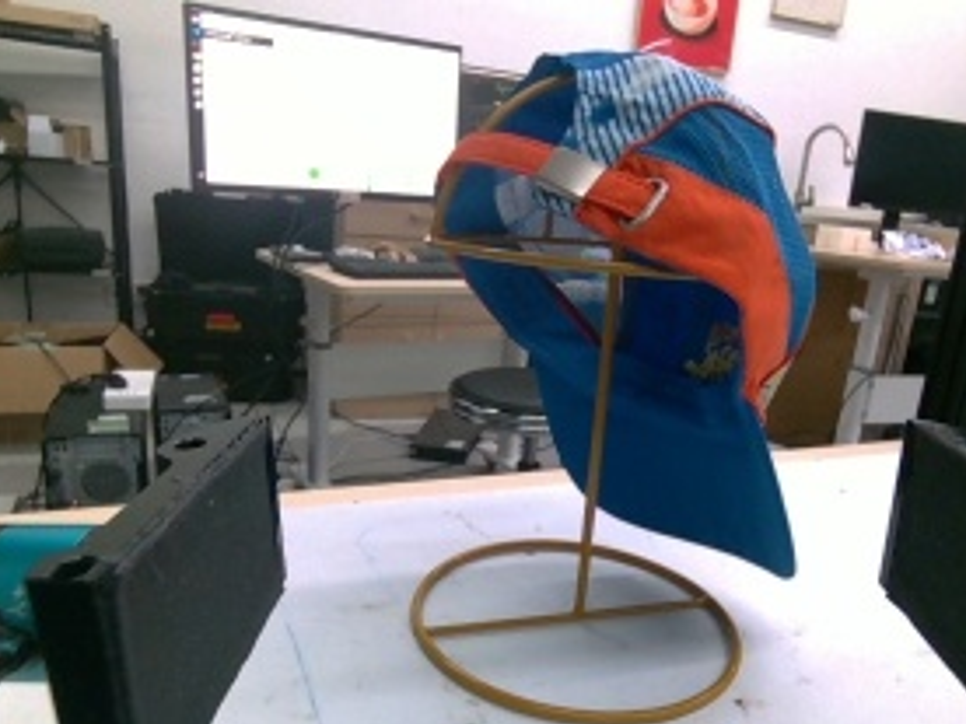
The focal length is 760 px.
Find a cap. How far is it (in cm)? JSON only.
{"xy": [617, 162], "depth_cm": 25.7}
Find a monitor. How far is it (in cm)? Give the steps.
Pixel: (323, 103)
Opposite edges: (191, 97), (457, 106)
Size in pixels = sqrt((457 - 191)**2 + (106 - 97)**2) = 266 px
Actual size ~ 58.3 cm
Distance from the camera = focal length * actual size / size in pixels = 760 * 58.3 / 266 = 166.6 cm
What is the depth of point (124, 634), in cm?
6.4
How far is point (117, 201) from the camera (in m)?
2.641
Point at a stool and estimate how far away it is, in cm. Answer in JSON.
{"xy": [495, 393], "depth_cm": 135.0}
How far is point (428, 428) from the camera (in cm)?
253.3
